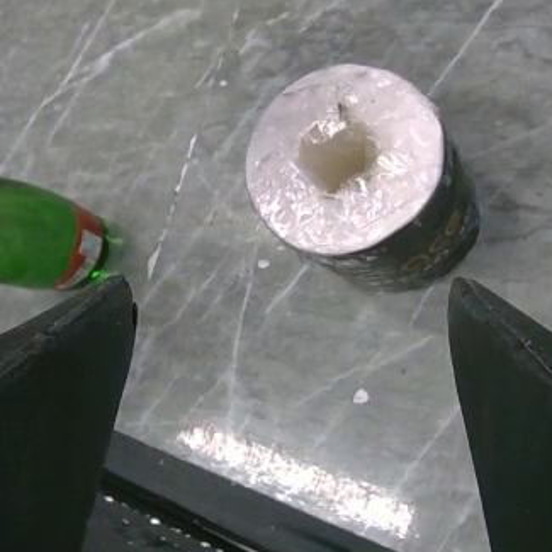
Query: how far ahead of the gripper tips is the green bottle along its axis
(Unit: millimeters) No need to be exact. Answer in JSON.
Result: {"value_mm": 172}
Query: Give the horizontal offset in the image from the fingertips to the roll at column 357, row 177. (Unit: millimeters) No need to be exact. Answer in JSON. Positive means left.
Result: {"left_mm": -25}
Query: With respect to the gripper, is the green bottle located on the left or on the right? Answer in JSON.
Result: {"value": "left"}
